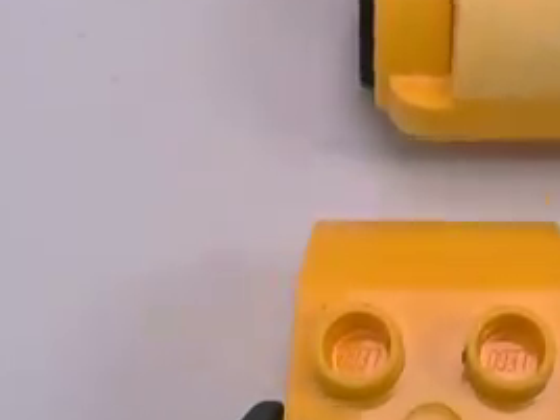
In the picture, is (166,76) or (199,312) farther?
(166,76)

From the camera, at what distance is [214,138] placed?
0.147 m

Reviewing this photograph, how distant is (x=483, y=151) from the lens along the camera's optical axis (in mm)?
139

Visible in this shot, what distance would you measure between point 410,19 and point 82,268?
6.5 cm

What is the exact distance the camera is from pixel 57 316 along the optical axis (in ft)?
0.442

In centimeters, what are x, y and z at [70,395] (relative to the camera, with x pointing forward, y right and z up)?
(12.9, -3.0, -2.7)

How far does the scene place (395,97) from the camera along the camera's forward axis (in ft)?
0.407

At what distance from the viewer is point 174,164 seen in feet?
0.476

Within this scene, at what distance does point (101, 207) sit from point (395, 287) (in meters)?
0.065

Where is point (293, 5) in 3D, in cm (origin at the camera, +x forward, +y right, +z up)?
(15.9, 0.3, 4.0)

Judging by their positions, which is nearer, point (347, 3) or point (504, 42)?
point (504, 42)

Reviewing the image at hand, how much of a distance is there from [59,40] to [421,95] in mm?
75

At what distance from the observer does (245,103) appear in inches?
5.89

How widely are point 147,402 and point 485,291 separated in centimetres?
5.8

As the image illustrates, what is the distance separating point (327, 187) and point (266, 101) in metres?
0.021

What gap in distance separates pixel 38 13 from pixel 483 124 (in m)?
0.091

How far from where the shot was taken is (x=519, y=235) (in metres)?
0.098

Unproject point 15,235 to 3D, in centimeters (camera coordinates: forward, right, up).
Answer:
(14.2, -4.2, -0.4)

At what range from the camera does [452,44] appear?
116 mm

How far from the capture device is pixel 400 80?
0.124 m

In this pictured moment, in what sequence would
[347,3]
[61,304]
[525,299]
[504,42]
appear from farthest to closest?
1. [347,3]
2. [61,304]
3. [504,42]
4. [525,299]

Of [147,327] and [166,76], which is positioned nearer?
[147,327]

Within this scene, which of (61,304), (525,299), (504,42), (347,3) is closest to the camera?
(525,299)
